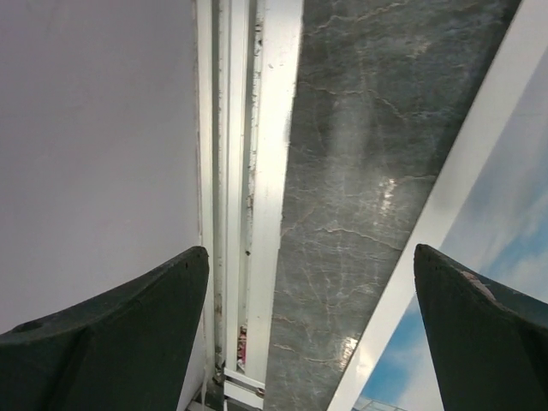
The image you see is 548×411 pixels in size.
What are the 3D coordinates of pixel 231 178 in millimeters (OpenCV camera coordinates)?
(-27, -18, 253)

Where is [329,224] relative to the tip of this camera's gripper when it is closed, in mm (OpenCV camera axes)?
(15, -9, 47)

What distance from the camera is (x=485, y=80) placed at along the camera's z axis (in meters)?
0.135

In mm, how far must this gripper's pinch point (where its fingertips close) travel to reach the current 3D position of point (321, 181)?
50

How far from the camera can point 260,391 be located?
0.307 meters

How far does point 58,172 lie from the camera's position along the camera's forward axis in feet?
0.581

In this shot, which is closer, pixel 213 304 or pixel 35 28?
pixel 35 28

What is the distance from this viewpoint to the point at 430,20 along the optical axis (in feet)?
0.445

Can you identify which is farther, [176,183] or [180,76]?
[176,183]

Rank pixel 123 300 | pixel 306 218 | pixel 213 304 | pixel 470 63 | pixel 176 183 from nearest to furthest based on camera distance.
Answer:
pixel 123 300
pixel 470 63
pixel 306 218
pixel 176 183
pixel 213 304

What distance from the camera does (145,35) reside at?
0.666 feet

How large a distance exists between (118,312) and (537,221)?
160 mm

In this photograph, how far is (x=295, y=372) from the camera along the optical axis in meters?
0.261

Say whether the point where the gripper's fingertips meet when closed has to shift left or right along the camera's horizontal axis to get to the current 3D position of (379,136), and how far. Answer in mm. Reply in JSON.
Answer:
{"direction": "right", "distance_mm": 34}

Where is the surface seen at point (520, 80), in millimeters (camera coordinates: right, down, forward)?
(91, -47, 128)

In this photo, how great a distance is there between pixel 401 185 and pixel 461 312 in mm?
83

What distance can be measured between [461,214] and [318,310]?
107 millimetres

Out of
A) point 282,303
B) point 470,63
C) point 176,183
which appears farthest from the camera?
point 176,183

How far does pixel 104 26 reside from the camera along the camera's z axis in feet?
0.583

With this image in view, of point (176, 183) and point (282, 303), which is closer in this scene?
point (282, 303)

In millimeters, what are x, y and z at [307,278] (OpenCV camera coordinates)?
(21, 43, 219)

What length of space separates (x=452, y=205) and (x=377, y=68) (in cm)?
6.9

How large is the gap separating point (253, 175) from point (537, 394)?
188 millimetres

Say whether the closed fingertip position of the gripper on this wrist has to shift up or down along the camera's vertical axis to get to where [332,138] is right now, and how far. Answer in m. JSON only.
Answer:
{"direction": "up", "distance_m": 0.051}

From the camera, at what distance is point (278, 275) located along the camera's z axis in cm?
22.7

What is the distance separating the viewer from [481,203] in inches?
6.03

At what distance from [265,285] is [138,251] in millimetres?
84
